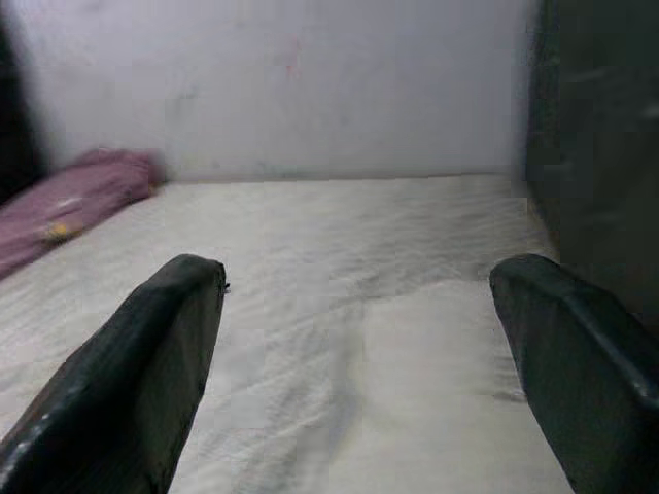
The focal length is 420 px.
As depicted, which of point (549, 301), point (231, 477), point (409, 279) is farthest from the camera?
point (409, 279)

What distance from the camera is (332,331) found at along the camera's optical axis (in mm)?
705

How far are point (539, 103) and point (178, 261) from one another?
1118mm

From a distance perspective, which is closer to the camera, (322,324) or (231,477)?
(231,477)

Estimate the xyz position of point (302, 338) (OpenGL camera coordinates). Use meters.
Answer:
(-0.044, -0.156, -0.700)

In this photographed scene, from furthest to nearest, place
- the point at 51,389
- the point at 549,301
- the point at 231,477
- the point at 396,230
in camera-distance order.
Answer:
the point at 396,230
the point at 231,477
the point at 549,301
the point at 51,389

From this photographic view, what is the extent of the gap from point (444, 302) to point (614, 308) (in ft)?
1.540

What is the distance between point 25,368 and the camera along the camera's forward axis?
0.721 meters

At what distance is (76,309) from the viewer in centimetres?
86.3

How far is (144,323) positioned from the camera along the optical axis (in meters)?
0.067

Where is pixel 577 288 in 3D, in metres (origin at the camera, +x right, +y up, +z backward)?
(0.045, -0.008, -0.076)

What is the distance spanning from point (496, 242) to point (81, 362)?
2.994 ft

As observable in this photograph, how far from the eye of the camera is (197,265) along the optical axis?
0.301ft

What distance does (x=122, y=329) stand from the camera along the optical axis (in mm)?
65

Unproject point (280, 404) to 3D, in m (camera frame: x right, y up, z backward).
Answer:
(-0.067, -0.223, -0.584)

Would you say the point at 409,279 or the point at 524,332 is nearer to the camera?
the point at 524,332

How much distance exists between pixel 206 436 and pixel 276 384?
0.117 metres

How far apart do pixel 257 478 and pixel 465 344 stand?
0.288 m

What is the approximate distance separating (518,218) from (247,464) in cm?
77.0

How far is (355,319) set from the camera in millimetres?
724

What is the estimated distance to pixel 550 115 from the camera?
90.3cm

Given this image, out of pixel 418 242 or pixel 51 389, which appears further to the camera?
pixel 418 242

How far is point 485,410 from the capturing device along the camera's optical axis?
35.6 centimetres
